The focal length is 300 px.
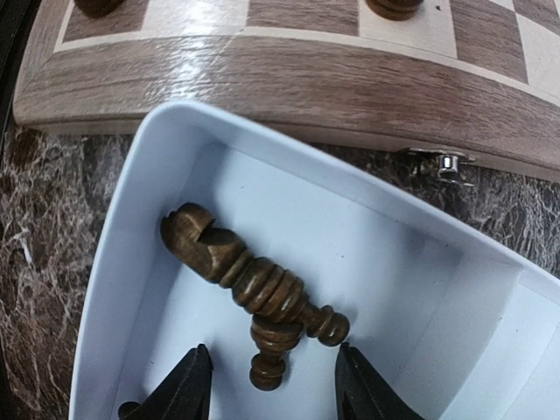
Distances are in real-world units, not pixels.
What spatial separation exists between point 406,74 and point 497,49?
0.039 m

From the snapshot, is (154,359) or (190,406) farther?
(154,359)

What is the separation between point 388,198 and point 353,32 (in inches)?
1.77

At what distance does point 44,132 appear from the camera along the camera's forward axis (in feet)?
0.317

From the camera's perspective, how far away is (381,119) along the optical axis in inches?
2.73

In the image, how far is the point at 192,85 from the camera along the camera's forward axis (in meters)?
0.070

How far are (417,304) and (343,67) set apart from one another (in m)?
0.080

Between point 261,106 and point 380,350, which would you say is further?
point 380,350

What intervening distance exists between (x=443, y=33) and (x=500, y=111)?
2.9cm

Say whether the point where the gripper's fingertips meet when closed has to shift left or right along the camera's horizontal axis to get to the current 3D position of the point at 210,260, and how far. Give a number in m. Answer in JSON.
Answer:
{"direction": "left", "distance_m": 0.018}

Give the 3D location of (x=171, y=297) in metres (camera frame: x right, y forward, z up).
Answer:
(-0.034, 0.096, -0.030)

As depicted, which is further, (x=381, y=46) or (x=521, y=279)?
(x=521, y=279)

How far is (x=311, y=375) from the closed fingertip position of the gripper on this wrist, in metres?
0.015

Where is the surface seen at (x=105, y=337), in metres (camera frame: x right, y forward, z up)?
(-0.051, 0.077, -0.039)

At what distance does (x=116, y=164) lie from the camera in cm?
9.6

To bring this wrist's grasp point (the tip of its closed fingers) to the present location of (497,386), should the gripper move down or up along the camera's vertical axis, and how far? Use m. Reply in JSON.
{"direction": "down", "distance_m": 0.028}

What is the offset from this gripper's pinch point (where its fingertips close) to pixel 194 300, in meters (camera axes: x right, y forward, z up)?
(-0.026, 0.002, 0.022)

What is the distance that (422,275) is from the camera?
92mm

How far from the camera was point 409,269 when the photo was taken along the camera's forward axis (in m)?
0.093

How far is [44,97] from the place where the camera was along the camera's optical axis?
71 millimetres

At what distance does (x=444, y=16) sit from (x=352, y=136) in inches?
1.98

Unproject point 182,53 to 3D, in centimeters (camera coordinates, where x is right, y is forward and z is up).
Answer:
(-2.4, 7.0, 4.1)

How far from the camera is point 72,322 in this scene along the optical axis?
3.92 inches

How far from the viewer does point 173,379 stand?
0.235 ft

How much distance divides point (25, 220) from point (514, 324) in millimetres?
212
